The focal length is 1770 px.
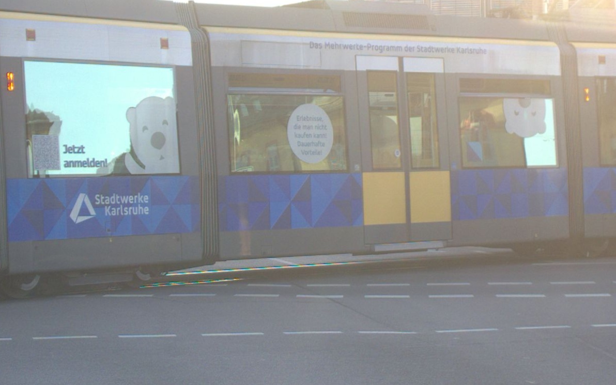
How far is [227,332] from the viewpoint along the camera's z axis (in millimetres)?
15486

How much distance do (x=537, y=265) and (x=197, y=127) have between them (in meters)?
5.98

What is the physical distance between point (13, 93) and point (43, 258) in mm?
1714

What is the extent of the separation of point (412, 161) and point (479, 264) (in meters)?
2.20

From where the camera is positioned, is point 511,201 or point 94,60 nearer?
point 94,60

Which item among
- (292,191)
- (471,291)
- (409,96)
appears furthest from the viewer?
(409,96)

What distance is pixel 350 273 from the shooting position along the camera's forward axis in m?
22.8

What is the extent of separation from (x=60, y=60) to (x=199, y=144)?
2.35 metres

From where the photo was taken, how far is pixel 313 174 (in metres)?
21.3

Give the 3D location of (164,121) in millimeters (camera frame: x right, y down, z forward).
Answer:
(-1607, -787, 19778)

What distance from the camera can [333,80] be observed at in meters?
24.6

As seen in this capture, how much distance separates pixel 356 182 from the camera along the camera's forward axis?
853 inches

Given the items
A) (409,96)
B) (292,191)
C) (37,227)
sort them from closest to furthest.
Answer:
1. (37,227)
2. (292,191)
3. (409,96)

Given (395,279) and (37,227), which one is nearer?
(37,227)

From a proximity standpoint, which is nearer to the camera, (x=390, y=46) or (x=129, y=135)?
(x=129, y=135)

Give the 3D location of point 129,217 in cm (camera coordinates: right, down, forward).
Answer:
(-195, 27, 1933)

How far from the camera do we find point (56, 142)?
60.5 feet

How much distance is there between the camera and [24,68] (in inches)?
838

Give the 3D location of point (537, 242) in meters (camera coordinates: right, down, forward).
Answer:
(3.09, 0.66, 23.90)

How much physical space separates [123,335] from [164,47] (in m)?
5.68

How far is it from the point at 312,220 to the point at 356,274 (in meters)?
1.38

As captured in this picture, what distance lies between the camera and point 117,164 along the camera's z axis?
762 inches

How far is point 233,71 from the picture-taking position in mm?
20577
